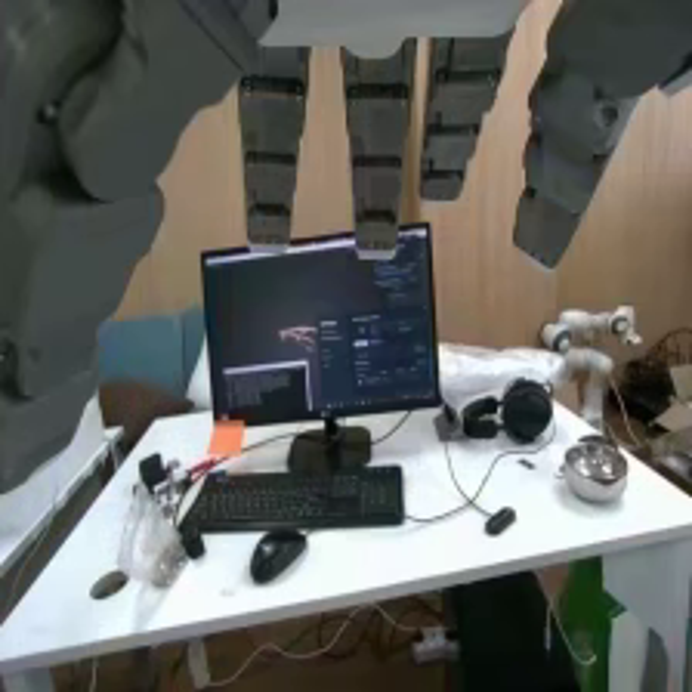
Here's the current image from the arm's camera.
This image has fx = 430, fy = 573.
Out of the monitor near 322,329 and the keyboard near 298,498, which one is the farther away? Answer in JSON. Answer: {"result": "monitor"}
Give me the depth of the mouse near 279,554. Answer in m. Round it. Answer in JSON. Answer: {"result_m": 0.71}
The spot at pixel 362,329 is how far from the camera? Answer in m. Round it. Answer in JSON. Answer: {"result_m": 0.99}
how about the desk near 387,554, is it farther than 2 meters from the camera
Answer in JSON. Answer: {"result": false}
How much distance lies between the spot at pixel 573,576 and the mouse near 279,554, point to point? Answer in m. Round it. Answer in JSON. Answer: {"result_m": 1.07}
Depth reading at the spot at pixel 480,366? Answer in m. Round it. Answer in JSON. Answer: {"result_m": 1.10}
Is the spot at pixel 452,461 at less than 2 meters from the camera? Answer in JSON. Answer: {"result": true}
